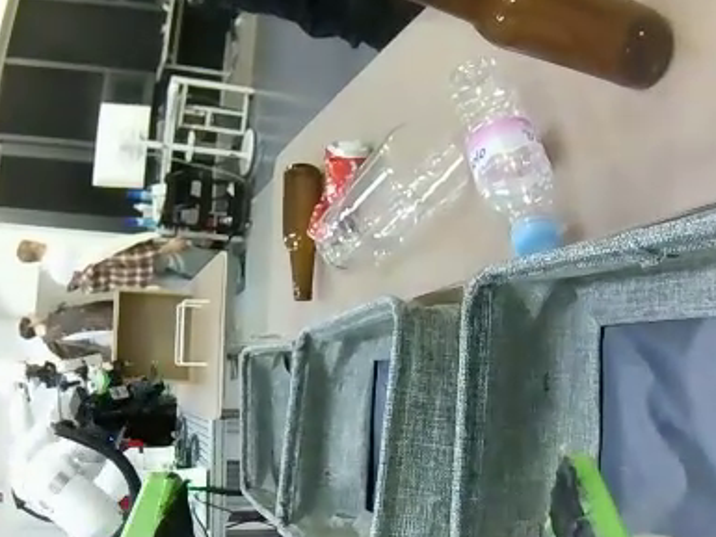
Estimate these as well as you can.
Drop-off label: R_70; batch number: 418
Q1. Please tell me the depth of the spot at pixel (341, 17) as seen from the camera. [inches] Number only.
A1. 37

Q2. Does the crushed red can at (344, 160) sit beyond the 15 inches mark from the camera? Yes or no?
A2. yes

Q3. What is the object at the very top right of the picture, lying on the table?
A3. A brown bottle

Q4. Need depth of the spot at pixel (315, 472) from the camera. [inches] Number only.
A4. 28

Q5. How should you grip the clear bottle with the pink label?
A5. Gently, around its middle

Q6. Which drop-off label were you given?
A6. R_70

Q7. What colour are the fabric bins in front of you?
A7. The fabric bins are grey.

